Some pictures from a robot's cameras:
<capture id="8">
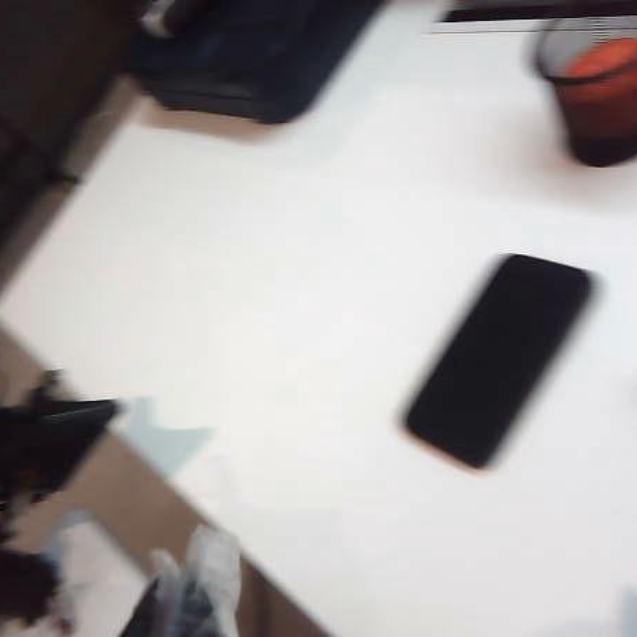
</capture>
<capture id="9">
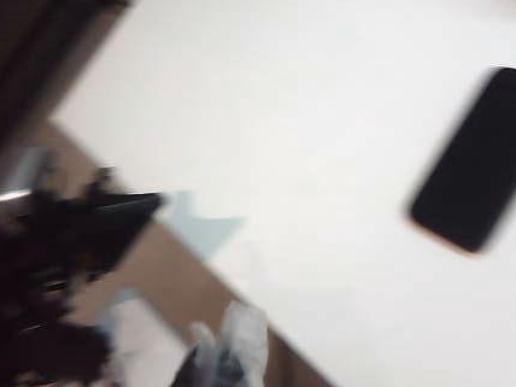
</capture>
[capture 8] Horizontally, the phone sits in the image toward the right.
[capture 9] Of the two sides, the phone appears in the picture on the right.
